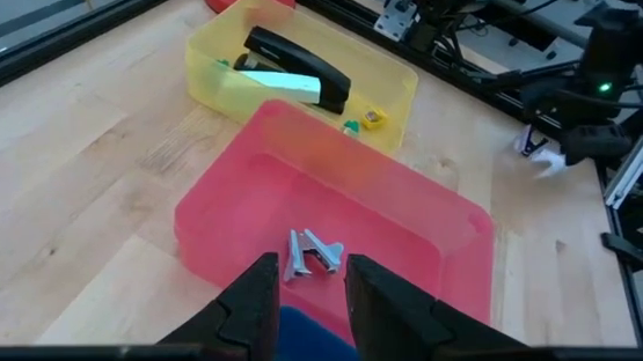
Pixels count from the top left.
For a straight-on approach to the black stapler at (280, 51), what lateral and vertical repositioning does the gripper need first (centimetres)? Left by 0.5 centimetres / up by 6.9 centimetres.
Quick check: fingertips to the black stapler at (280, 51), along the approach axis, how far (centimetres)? 39.6 centimetres.
